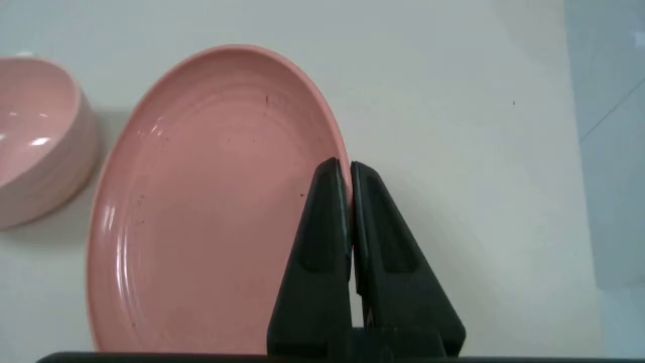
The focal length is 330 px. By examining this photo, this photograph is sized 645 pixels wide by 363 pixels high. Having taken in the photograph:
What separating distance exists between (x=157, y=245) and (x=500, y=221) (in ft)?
0.91

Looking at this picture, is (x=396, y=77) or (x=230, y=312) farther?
(x=396, y=77)

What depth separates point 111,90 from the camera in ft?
1.27

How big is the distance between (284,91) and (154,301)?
5.30 inches

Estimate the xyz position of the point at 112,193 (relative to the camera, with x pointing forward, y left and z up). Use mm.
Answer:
(197, 125, -8)

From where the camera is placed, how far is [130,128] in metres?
0.19

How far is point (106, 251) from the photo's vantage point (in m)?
0.19

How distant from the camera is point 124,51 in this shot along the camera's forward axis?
422mm

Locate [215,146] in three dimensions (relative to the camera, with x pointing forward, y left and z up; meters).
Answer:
(0.180, 0.058, 0.018)

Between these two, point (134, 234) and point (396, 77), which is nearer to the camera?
point (134, 234)

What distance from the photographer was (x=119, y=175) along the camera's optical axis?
0.20 meters

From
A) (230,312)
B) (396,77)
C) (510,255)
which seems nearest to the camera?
(230,312)

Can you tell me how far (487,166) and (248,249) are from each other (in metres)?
0.27

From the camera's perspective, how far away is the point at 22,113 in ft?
0.94

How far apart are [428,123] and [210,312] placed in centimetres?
29.1

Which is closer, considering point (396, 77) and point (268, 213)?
point (268, 213)

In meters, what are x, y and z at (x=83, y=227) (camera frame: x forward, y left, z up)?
(0.282, 0.205, -0.042)

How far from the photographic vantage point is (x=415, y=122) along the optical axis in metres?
0.36

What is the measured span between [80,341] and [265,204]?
0.615ft

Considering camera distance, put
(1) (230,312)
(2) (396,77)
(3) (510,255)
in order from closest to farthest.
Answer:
1. (1) (230,312)
2. (3) (510,255)
3. (2) (396,77)

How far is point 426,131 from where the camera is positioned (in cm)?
35.8

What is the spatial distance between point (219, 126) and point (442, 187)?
0.22 meters

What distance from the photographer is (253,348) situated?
14.5cm
